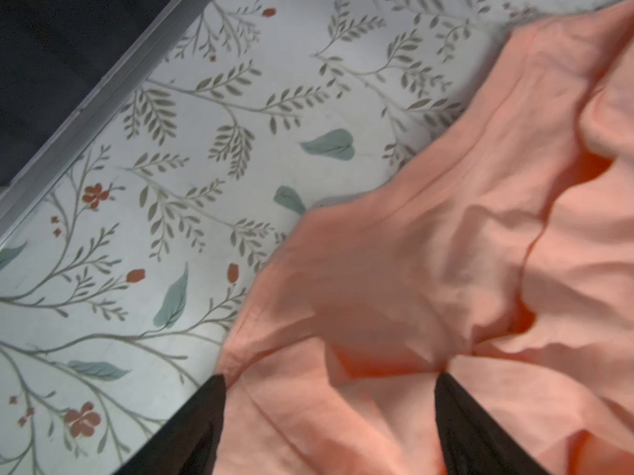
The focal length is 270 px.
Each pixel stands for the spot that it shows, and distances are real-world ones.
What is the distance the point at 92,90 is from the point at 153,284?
165 mm

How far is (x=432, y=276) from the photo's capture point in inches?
5.58

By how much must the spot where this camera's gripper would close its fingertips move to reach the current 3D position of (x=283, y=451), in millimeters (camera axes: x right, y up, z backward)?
(-19, -41, -30)

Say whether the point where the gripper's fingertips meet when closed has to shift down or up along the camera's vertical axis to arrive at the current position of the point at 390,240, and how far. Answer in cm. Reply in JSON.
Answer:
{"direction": "up", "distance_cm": 5.0}

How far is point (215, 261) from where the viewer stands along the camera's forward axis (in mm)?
147

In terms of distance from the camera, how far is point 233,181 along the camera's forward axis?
0.153 meters

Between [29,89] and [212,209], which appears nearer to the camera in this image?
[212,209]

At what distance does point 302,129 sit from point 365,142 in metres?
0.037

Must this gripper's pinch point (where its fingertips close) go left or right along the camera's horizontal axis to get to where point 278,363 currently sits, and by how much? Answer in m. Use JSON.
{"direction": "left", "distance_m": 0.022}

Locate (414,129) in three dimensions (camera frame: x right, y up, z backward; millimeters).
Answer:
(59, 61, -158)

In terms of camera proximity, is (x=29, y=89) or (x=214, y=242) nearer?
(x=214, y=242)

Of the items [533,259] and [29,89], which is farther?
[29,89]

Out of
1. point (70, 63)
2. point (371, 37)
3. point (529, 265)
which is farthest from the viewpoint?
point (70, 63)

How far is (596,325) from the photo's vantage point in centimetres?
12.5

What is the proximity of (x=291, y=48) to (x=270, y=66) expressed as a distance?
0.67 inches

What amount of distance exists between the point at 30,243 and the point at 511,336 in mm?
252

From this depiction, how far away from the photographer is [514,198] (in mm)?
150

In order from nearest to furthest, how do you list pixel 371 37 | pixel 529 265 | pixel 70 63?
pixel 529 265, pixel 371 37, pixel 70 63

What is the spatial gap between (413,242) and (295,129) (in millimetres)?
91

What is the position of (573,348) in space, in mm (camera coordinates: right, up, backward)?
(127, -52, -126)

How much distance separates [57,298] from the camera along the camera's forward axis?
0.473 feet

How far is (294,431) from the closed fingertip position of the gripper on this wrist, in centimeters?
4.7

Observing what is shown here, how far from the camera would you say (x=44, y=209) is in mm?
150

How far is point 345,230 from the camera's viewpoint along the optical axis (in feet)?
0.486

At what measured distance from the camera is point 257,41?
0.164 meters

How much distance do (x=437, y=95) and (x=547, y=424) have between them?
0.169m

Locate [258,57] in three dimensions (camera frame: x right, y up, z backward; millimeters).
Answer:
(-35, 101, -162)
